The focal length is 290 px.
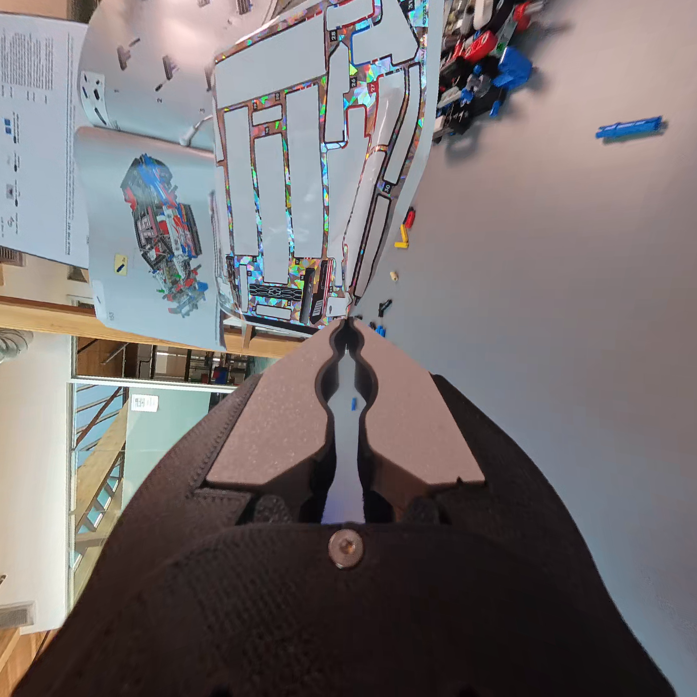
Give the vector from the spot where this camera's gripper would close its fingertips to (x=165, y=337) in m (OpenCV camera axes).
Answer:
(-0.268, -0.002, 0.276)

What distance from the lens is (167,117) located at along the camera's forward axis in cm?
33.8

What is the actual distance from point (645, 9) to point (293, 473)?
0.819 feet

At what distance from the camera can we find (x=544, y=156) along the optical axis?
174 mm

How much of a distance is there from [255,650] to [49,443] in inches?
197.45

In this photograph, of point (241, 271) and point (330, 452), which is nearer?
point (330, 452)

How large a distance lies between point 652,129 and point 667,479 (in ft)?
0.47

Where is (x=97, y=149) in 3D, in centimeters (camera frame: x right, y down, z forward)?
(-29.8, -23.7, 34.8)

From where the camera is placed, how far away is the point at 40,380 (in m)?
3.24

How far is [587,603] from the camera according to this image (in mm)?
47

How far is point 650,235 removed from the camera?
12.4 centimetres

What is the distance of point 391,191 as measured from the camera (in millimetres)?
133

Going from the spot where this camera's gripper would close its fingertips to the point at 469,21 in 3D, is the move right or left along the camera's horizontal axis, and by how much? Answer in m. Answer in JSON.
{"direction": "right", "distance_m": 0.082}

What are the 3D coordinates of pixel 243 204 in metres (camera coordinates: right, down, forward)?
(-0.061, -0.084, 0.170)

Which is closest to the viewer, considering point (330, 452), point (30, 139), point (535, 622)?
point (535, 622)

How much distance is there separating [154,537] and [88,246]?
1.648 ft

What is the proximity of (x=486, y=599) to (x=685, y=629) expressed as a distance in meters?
0.13

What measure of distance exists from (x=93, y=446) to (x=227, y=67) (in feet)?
16.53

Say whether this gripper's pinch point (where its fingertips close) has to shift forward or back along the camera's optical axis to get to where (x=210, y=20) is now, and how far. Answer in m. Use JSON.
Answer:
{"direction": "forward", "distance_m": 0.187}

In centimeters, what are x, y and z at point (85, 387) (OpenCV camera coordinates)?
(-316.7, 47.4, 352.2)

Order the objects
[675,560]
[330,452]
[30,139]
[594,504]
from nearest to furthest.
[330,452]
[675,560]
[594,504]
[30,139]

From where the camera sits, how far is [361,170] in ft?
0.43

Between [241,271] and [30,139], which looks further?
[30,139]

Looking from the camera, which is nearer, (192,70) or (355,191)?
(355,191)

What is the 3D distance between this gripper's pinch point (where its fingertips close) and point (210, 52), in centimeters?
39.4

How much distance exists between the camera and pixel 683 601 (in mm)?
103

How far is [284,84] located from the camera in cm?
14.5
